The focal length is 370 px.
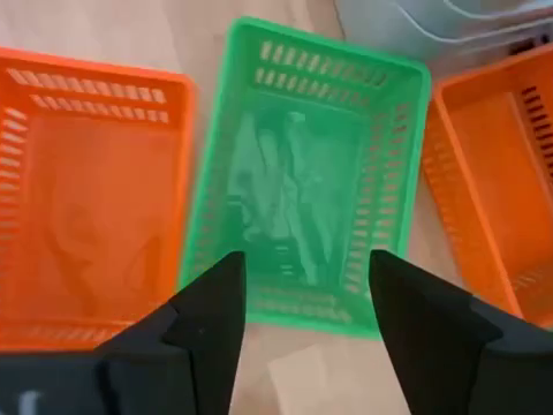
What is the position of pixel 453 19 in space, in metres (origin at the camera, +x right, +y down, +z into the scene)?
(0.091, -0.097, 0.189)

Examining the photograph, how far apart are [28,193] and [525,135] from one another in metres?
0.34

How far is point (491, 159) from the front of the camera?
0.27m

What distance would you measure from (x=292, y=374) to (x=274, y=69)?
19.0 cm

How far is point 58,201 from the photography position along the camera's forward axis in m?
0.22

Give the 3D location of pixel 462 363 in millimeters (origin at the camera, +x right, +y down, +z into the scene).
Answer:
(31, 26, 62)

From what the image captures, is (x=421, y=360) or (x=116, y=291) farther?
(x=116, y=291)

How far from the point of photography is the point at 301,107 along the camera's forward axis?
0.25m

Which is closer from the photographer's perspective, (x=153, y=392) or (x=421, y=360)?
(x=153, y=392)

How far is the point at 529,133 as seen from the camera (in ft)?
0.90

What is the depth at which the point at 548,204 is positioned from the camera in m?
0.28

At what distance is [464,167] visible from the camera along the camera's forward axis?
0.22 m

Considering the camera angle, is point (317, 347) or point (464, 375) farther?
point (317, 347)

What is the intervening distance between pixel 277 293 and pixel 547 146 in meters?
0.22

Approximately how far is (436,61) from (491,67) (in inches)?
1.23

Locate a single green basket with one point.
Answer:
(307, 173)

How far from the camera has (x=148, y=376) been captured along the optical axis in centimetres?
4.3

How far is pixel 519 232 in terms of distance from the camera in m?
0.27
